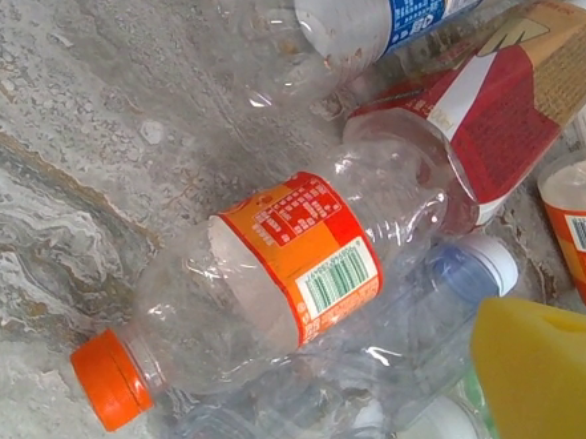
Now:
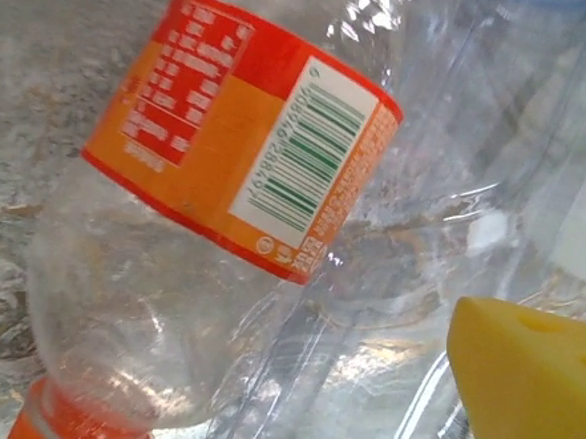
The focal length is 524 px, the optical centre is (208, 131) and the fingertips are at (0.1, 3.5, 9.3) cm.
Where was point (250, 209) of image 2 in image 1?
[304, 286]
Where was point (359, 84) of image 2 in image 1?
[373, 260]
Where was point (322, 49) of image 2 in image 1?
[365, 235]
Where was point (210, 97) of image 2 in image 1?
[309, 225]
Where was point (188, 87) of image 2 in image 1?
[300, 215]
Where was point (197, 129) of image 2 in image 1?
[296, 236]
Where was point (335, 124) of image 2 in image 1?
[355, 271]
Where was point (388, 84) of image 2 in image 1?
[383, 270]
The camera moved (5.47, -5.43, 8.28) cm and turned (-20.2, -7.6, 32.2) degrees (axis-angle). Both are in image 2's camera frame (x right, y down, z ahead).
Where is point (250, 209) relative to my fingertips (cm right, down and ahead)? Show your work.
Match in image 1: (304, 286)
Lens distortion: small
Without the rotation = (304, 286) rotated by (20.2, 7.6, -32.2) degrees = (391, 13)
Disparity in y = 13 - 209 = -196 px
Pixels from centre = 13 - 131 = -118 px
Depth = (focal length * move down - pixels from centre * move ahead) / disparity = (524 * (-5.43) - (-118) * 8.28) / (-196) = (-2845.32 - (-977.04)) / (-196) = -1868.28 / (-196) = 9.5 cm
Right of the camera = (x - centre x) * depth / focal length = (250 - 208) * 9.5 / 524 = 0.8 cm
Down from the camera = (y - centre y) * depth / focal length = (209 - 131) * 9.5 / 524 = 1.4 cm
From the fingertips = (right, down, depth) - fingertips = (0.8, 1.4, 9.5) - (0.1, 3.5, 9.3) = (0.7, -2.1, 0.2) cm
Between the fingers? maybe
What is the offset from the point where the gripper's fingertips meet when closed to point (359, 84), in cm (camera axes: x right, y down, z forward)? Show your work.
Match in image 1: (373, 260)
Lens distortion: small
Without the rotation = (373, 260) rotated by (20.2, 7.6, -32.2) degrees = (446, -51)
Disparity in y = -51 - 84 = -135 px
Pixels from centre = -51 - 131 = -182 px
Depth = (focal length * move down - pixels from centre * move ahead) / disparity = (524 * (-5.43) - (-182) * 8.28) / (-135) = (-2845.32 - (-1506.96)) / (-135) = -1338.36 / (-135) = 9.9 cm
Right of the camera = (x - centre x) * depth / focal length = (359 - 208) * 9.9 / 524 = 2.9 cm
Down from the camera = (y - centre y) * depth / focal length = (84 - 131) * 9.9 / 524 = -0.9 cm
From the fingertips = (right, down, depth) - fingertips = (2.9, -0.9, 9.9) - (0.1, 3.5, 9.3) = (2.8, -4.4, 0.6) cm
Between the fingers? no
